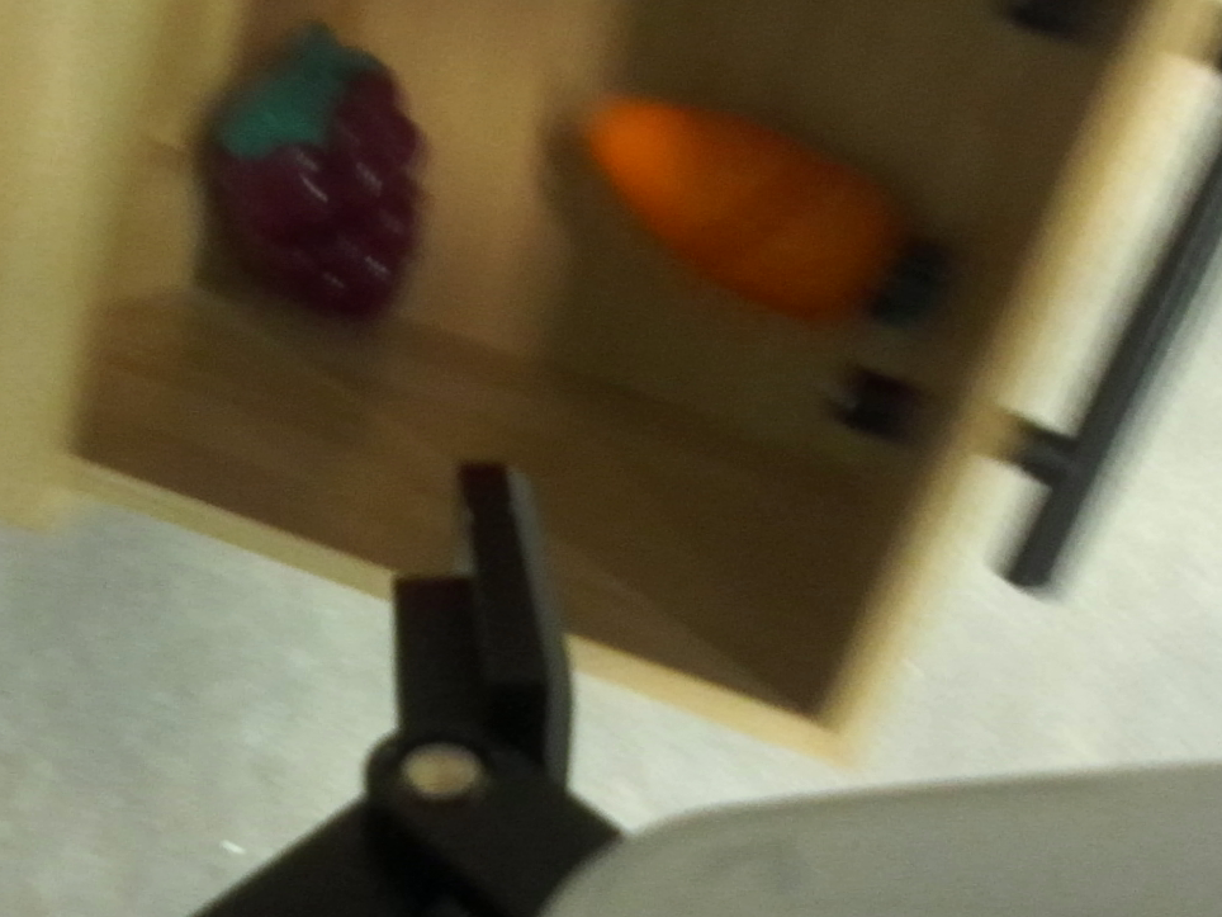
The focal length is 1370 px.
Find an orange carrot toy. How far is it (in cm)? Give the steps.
Position in the image: (752, 211)
Edge pixels: (583, 131), (884, 276)
Apparent span = sqrt((884 - 583)**2 + (276 - 131)**2) = 334 px
True span ~ 7.5 cm
Distance from the camera = focal length * true span / apparent span = 1370 * 7.5 / 334 = 30.8 cm
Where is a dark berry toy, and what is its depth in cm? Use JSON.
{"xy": [325, 188], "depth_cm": 32.4}
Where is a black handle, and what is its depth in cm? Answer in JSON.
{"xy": [1208, 247], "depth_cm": 23.3}
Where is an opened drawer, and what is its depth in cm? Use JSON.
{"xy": [953, 492], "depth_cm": 19.9}
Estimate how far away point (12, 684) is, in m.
0.46
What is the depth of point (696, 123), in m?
0.31
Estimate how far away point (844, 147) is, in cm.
31.4
